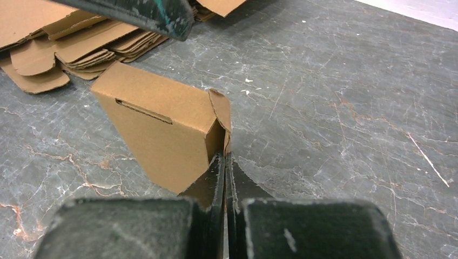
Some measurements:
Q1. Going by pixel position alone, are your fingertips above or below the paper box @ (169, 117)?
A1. below

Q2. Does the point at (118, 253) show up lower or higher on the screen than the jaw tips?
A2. lower

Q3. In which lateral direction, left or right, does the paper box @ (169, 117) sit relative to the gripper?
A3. left

